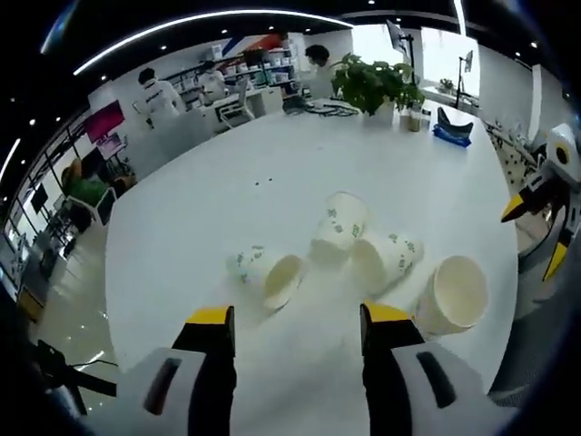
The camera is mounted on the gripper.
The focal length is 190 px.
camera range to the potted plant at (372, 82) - 0.51m
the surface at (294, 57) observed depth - 4.08m
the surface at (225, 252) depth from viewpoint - 0.32m
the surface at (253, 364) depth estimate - 0.18m
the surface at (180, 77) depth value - 3.16m
